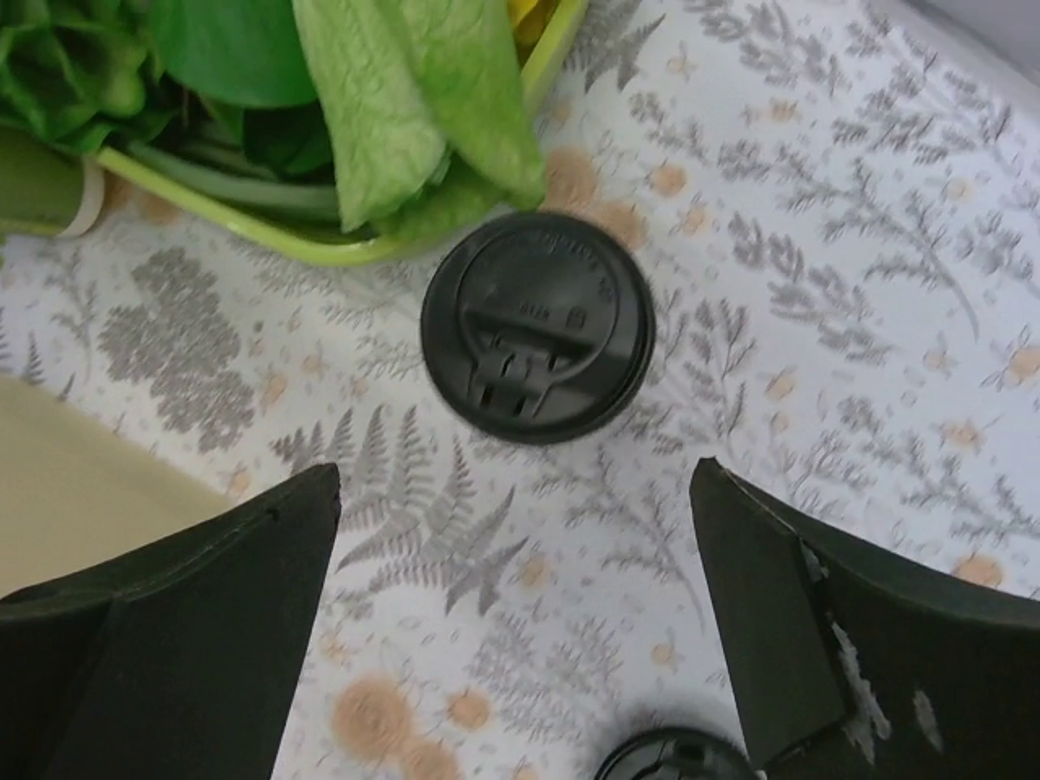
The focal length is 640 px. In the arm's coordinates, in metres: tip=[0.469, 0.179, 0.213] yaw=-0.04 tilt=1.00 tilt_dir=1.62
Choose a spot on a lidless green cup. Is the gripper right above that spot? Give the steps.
Lidless green cup: pixel (52, 190)
Where the gripper would land: (572, 477)
Error right in the picture ≈ -0.291 m
Error up in the picture ≈ 0.162 m
Picture right, in the arm's axes = (cos(yaw), sin(yaw)) = (cos(-0.04), sin(-0.04)) = (0.999, -0.040)
Picture up, in the arm's axes = (-sin(yaw), cos(yaw)) = (0.040, 0.999)
Move = error right × picture right + error up × picture up = -0.291 × (0.999, -0.040) + 0.162 × (0.040, 0.999) = (-0.284, 0.173) m
Goal = tip + move = (0.469, 0.179) + (-0.284, 0.173) = (0.185, 0.352) m
Distance to move = √((-0.284)² + 0.173²) = 0.333 m
Lined up (within 0.02 m)? 0.333 ≥ 0.02, so no
